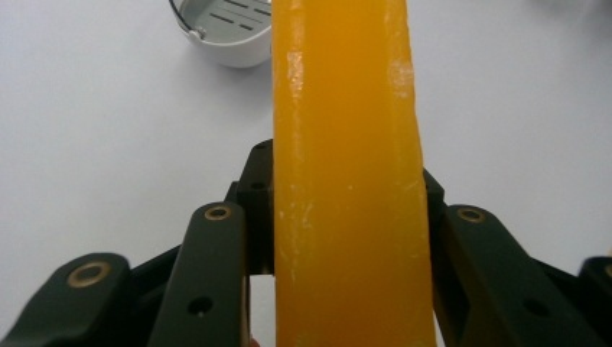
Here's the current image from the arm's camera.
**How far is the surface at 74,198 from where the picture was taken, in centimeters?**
21.8 cm.

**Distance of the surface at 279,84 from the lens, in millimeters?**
78 mm.

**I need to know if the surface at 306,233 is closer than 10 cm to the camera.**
Yes.

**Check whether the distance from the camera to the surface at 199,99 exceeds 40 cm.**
No.

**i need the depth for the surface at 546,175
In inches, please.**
9.2 in.

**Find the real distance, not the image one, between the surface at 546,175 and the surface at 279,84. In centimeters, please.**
24.5 cm.

